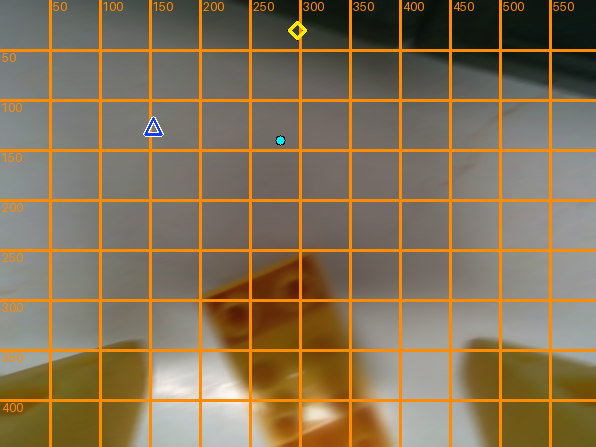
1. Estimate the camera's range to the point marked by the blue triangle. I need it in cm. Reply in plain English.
Depth: 10.4 centimetres.
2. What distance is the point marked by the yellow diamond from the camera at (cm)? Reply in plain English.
Roughly 10.5 centimetres.
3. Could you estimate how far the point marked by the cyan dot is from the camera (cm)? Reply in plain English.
It's roughly 10.9 centimetres from the lens.
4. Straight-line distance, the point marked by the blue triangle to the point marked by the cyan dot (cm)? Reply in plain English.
They're about 3.7 centimetres apart.
